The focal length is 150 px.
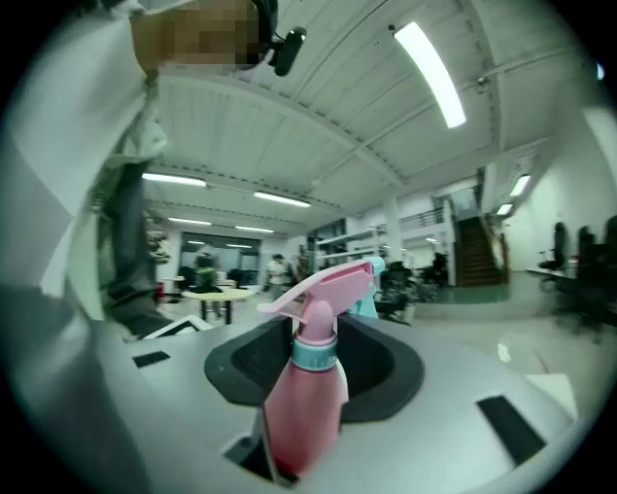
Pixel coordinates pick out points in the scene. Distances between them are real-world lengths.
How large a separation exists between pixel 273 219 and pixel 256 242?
1449 mm

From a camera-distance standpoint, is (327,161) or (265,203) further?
(265,203)

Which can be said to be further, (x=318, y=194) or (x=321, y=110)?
(x=318, y=194)

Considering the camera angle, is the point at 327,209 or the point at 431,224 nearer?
the point at 327,209

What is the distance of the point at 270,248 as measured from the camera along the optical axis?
5.691m

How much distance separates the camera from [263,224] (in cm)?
490.4

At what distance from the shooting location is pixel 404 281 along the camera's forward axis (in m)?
2.159

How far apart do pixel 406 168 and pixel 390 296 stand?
2.428m

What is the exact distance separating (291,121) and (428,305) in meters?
3.659

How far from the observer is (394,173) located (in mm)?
2387

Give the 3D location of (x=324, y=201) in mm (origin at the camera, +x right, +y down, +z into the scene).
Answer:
(425, -1242, 3919)

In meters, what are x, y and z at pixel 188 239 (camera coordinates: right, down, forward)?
(-4.563, -0.255, 4.705)

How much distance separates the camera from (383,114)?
52.92 inches

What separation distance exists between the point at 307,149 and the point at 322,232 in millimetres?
3797

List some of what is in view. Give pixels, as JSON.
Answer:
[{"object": "teal collar", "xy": [315, 354]}]

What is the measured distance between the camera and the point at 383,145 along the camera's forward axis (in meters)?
1.887

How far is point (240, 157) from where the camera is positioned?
213.0 centimetres

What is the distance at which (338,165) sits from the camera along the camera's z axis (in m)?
2.369
